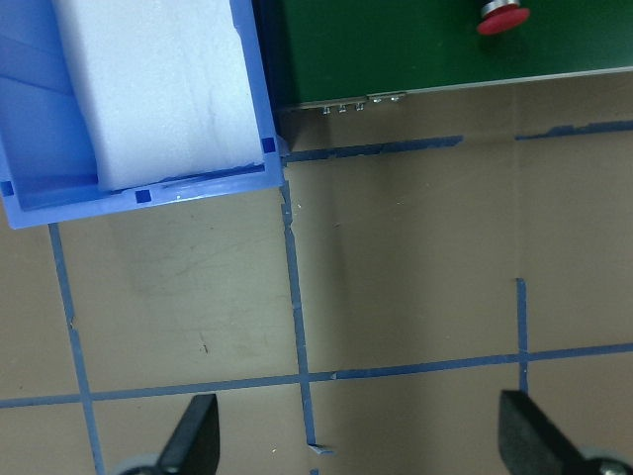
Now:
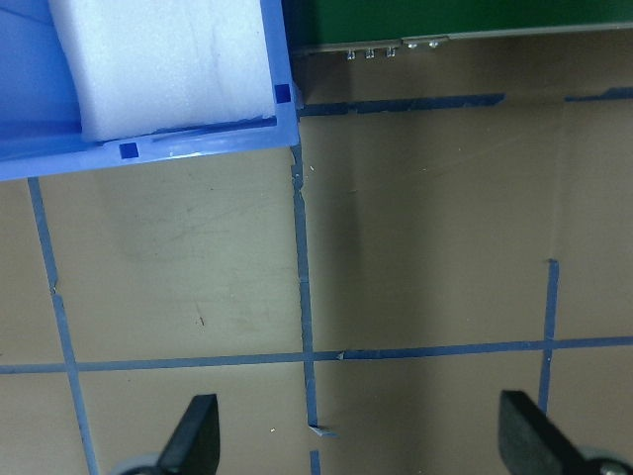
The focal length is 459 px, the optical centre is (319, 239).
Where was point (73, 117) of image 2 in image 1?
[90, 170]
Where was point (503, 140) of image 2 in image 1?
[465, 174]
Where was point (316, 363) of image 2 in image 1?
[311, 384]
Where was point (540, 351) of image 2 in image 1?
[516, 364]
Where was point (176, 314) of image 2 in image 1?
[182, 343]
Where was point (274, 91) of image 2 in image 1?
[261, 143]
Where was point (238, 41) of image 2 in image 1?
[232, 101]
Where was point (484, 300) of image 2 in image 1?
[460, 318]
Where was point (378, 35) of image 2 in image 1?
[347, 93]
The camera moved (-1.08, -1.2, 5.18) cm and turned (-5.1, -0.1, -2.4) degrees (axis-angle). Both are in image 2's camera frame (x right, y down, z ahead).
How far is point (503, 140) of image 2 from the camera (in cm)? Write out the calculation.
In image 1: (465, 174)
Lens distortion: small
Corrected for the turn = (465, 174) rotated by (5.1, 0.1, 2.4) degrees = (472, 138)
Parallax in x = 472 − 503 = -31 px
Pixels from centre = 472 − 319 = 153 px
Depth = (focal length × move right − pixels from centre × move ahead) ÷ parallax = (459 × (-1.08) − 153 × 5.18) ÷ (-31) = (-495.72 − 792.54) ÷ (-31) = -1288.26 ÷ (-31) = 41.6 cm
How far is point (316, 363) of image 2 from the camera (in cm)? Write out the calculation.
In image 1: (311, 384)
Lens distortion: small
Corrected for the turn = (311, 384) rotated by (5.1, 0.1, 2.4) degrees = (307, 340)
Parallax in y = 340 − 363 = -23 px
Pixels from centre = 340 − 239 = 101 px
Depth = (focal length × move down − pixels from centre × move ahead) ÷ parallax = (459 × (-1.2) − 101 × 5.18) ÷ (-23) = (-550.8 − 523.18) ÷ (-23) = -1073.98 ÷ (-23) = 46.7 cm
